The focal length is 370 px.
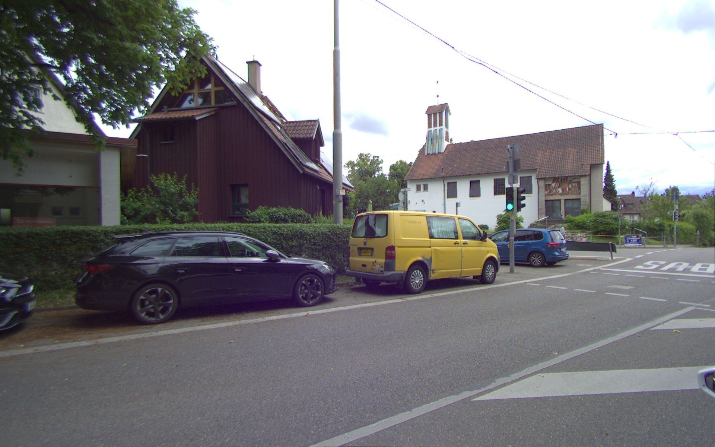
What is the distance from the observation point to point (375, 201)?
864 inches

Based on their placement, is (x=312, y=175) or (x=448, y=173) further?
(x=448, y=173)

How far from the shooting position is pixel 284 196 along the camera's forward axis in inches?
619

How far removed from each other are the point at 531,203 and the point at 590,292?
4208 centimetres

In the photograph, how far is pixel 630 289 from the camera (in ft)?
29.3

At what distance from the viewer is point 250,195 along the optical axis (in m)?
16.0

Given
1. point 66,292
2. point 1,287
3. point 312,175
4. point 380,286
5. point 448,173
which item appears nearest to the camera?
point 1,287

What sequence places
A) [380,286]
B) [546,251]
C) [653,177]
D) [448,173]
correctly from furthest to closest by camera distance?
1. [653,177]
2. [448,173]
3. [546,251]
4. [380,286]

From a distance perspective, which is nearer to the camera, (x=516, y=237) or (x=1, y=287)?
(x=1, y=287)

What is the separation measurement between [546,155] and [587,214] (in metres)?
11.4

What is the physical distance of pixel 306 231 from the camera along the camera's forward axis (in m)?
10.1

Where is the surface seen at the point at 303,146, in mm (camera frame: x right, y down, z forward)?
(-2910, -3913, 18685)

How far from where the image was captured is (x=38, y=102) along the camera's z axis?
25.2 feet

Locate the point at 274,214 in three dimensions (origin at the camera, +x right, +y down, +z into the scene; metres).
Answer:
(-3.41, -0.45, 14.60)

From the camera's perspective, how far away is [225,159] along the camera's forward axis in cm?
1626

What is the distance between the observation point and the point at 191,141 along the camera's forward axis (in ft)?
49.3

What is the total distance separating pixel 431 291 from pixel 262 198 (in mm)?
9741

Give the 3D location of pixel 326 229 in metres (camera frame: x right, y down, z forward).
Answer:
(-0.97, 0.08, 10.56)

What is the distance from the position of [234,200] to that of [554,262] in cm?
1436

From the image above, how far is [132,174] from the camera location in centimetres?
1718

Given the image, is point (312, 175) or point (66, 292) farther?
point (312, 175)

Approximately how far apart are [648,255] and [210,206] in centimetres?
2122

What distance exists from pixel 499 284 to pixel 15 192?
719 inches
